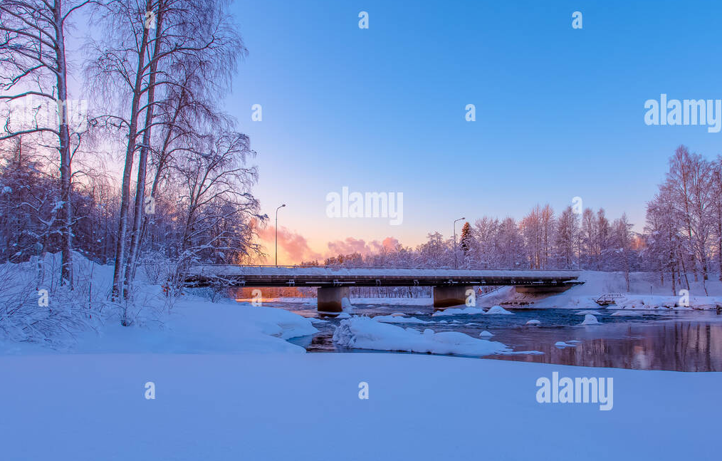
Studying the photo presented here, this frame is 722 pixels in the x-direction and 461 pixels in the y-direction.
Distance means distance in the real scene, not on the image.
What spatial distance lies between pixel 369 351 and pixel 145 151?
32.1 ft

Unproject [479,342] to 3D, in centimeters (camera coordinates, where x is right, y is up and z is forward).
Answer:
(456, -432, 1471)

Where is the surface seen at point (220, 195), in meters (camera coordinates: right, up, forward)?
(-7.60, 1.85, 21.05)

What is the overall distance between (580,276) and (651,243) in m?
9.97

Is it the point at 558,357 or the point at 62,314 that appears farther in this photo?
the point at 558,357

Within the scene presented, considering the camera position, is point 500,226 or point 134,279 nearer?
point 134,279

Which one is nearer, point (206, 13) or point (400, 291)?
point (206, 13)

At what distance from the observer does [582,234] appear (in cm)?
7042

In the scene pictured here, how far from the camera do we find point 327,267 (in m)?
39.0

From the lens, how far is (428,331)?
15.9 meters

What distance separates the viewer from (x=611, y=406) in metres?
4.72

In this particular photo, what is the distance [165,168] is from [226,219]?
7.91 meters

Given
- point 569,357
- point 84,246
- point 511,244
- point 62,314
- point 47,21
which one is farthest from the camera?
point 511,244

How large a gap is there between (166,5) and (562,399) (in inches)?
542

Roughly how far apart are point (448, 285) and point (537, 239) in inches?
1249

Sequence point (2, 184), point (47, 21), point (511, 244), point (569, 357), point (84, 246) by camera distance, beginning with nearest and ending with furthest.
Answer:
point (47, 21), point (569, 357), point (2, 184), point (84, 246), point (511, 244)

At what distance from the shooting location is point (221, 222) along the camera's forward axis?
22268 millimetres

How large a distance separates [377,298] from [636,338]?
60565mm

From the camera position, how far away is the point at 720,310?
32.7 metres

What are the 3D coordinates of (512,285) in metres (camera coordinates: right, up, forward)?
(19.79, -7.25, 50.17)

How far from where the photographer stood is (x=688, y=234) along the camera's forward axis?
131ft

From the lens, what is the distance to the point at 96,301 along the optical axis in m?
9.87

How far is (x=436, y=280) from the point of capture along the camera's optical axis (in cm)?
4347
